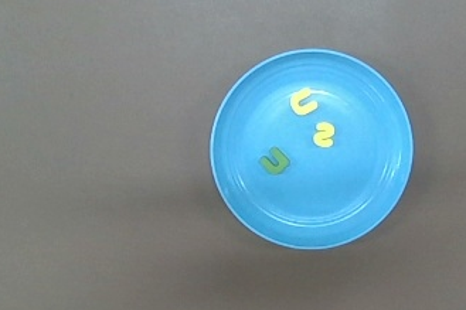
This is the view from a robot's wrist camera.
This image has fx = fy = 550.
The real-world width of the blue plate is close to 0.196m.
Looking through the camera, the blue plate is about 0.548m away.
